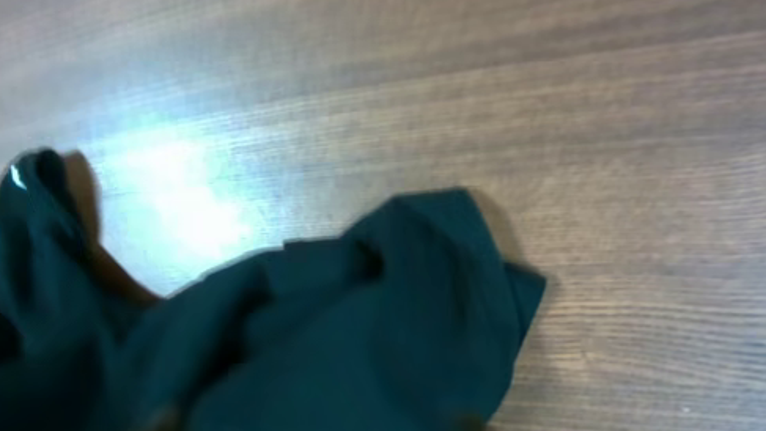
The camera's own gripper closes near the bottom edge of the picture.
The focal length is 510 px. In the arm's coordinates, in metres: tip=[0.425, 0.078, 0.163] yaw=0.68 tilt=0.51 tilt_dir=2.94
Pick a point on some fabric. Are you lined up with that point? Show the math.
Fabric: at (337, 343)
Spot straight below the gripper: (432, 305)
Error right in the picture ≈ -0.044 m
Error up in the picture ≈ -0.021 m
Picture right, in the arm's axes = (cos(yaw), sin(yaw)) = (cos(0.68), sin(0.68)) = (0.778, 0.629)
Picture up, in the arm's axes = (-sin(yaw), cos(yaw)) = (-0.629, 0.778)
Move = error right * picture right + error up * picture up = -0.044 * (0.778, 0.629) + (-0.021) * (-0.629, 0.778) = (-0.021, -0.044) m
Target = tip + move = (0.425, 0.078) + (-0.021, -0.044) = (0.404, 0.034) m
Distance to move = sqrt((-0.021)^2 + (-0.044)^2) = 0.049 m
Lined up (within 0.02 m)? 0.049 >= 0.02, so no
